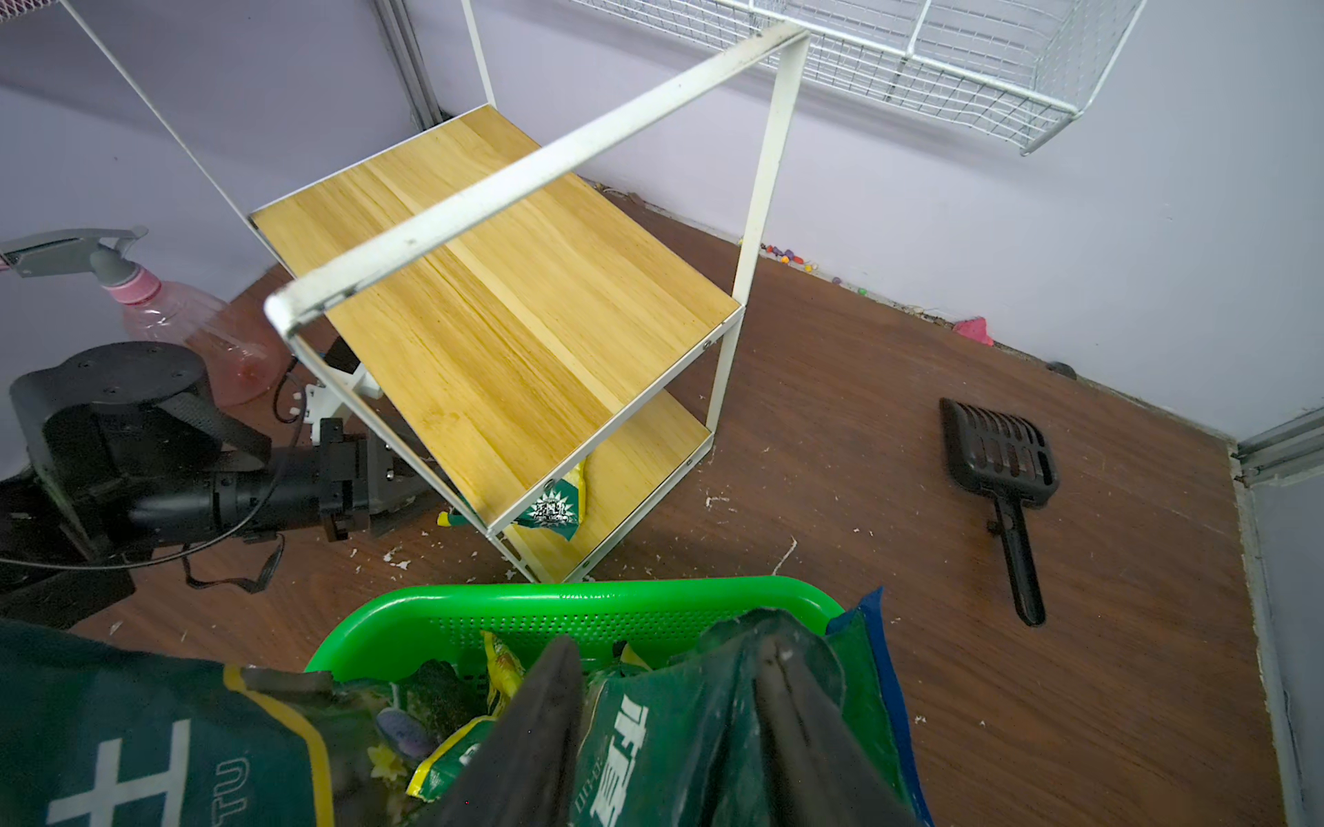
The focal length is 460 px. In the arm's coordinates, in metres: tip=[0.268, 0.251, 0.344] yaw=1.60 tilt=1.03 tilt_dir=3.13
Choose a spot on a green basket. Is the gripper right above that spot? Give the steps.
Green basket: at (420, 624)
Spot straight below the gripper: (642, 703)
Gap right in the picture ~ -0.160 m
Gap up in the picture ~ 0.042 m
Picture right, in the arm's axes = (cos(yaw), sin(yaw)) = (cos(1.60), sin(1.60)) = (-0.029, 1.000)
Picture up, in the arm's axes = (-sin(yaw), cos(yaw)) = (-1.000, -0.029)
Move = gap right * picture right + gap up * picture up = -0.160 * (-0.029, 1.000) + 0.042 * (-1.000, -0.029) = (-0.037, -0.161) m
New position = tip + move = (0.268, 0.251) + (-0.037, -0.161) = (0.231, 0.090) m
Distance to move = sqrt((-0.037)**2 + (-0.161)**2) = 0.165 m
Lined up (within 0.02 m)? 0.165 >= 0.02, so no
